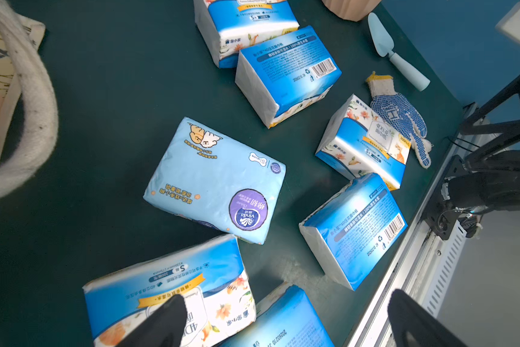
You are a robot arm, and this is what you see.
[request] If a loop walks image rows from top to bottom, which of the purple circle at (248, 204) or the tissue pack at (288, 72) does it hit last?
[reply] the purple circle
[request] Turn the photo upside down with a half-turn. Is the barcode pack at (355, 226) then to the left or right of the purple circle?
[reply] left
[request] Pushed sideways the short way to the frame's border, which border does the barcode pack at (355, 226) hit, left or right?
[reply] right
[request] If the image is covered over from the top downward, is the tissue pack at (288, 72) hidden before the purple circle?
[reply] yes
